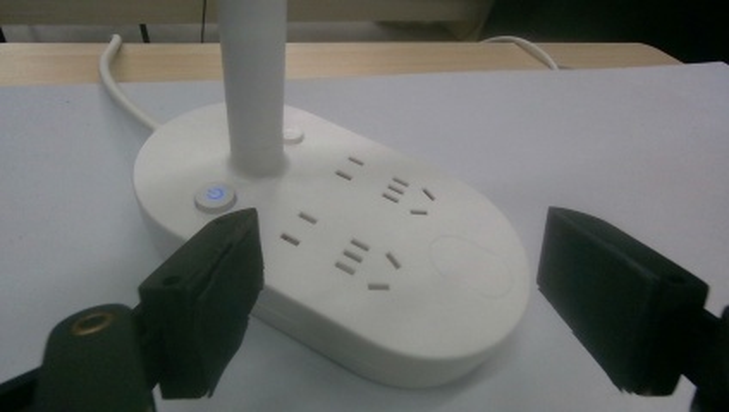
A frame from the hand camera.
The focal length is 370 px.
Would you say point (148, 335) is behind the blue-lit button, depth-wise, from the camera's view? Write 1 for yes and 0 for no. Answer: 0
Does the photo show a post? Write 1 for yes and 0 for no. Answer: 1
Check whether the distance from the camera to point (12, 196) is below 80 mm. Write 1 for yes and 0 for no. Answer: 0
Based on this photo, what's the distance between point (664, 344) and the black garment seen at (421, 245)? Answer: black garment not visible
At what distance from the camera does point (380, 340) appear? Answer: 123 mm
